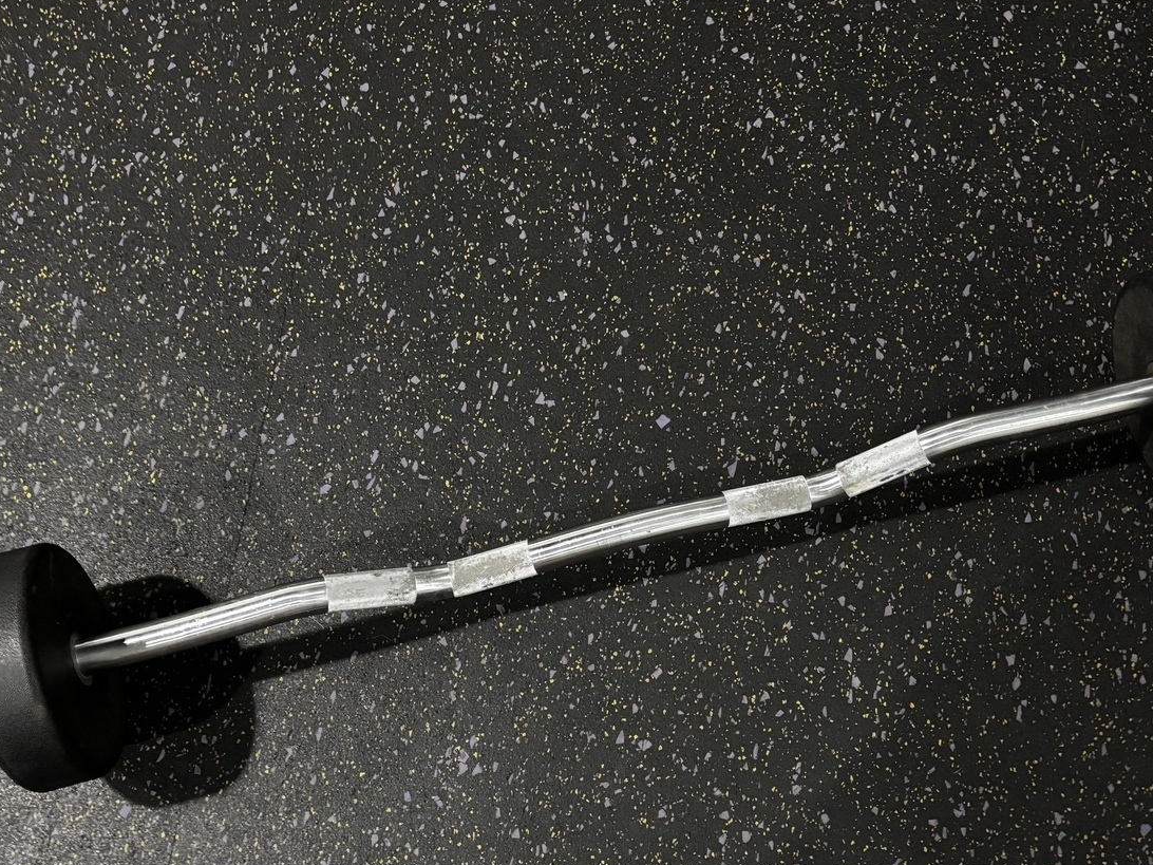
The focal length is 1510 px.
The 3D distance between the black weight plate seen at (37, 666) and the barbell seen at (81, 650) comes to 0.04 m.
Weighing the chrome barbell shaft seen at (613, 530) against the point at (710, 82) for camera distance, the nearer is the chrome barbell shaft seen at (613, 530).
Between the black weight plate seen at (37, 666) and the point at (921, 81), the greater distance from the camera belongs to the point at (921, 81).
